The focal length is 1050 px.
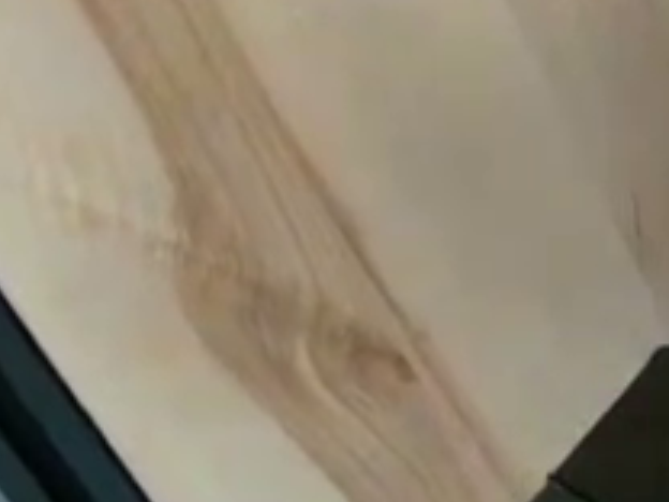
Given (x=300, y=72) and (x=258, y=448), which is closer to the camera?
(x=300, y=72)

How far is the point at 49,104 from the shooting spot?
18.7cm

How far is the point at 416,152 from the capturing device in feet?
0.600

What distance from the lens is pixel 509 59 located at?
6.93 inches

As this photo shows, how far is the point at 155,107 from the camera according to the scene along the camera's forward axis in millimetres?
185

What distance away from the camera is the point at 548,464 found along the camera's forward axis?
0.199m

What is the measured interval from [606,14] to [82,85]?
0.088 meters

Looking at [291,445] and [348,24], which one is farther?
[291,445]

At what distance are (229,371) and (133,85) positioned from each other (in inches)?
2.09

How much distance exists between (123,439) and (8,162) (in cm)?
5.3

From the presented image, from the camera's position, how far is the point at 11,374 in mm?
203

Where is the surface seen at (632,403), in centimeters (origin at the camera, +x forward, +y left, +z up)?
(8.6, -2.5, -1.3)

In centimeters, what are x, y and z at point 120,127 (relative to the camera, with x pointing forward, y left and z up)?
(18.7, 3.4, 2.1)

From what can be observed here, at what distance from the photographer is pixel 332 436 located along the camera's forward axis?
201 mm

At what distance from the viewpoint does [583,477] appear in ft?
0.239

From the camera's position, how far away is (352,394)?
7.80 inches

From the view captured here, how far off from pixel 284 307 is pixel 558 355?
50 mm

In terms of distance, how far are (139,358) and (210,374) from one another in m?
0.012

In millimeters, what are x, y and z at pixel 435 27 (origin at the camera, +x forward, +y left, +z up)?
(176, -17, 38)
